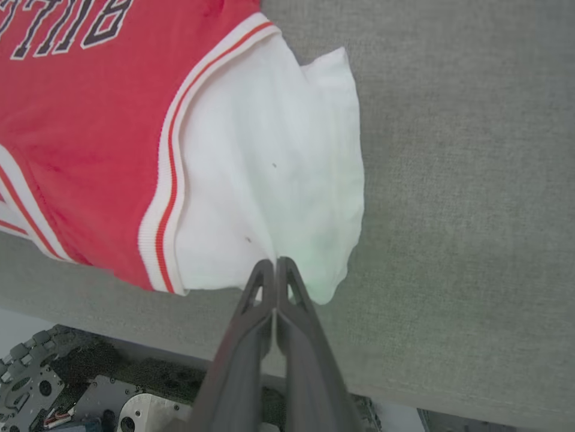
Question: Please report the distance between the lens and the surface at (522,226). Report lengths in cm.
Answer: 15.2 centimeters

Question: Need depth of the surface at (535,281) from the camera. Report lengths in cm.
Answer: 15.1 centimeters

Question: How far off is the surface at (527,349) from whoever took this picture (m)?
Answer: 0.151 meters

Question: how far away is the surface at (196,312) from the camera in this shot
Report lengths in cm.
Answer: 18.8 centimeters

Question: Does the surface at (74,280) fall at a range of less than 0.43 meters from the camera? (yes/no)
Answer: yes

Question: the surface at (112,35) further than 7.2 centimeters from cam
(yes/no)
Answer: yes

